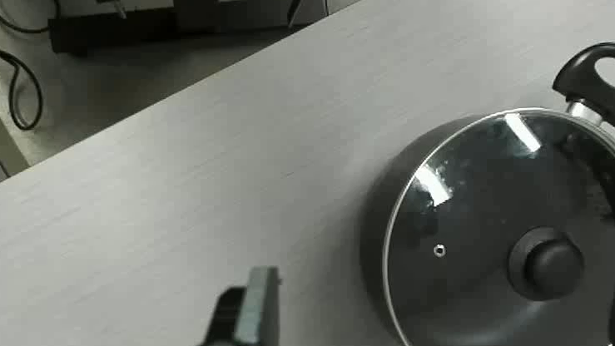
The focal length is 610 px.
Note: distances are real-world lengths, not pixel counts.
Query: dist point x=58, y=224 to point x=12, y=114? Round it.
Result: That's roughly 91cm.
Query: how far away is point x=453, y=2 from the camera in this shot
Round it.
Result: Around 61cm.
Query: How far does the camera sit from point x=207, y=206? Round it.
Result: Roughly 58cm from the viewpoint.
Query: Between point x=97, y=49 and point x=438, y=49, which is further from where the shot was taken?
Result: Point x=97, y=49 lies farther out.
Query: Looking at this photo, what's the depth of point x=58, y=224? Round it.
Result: Close to 56cm.
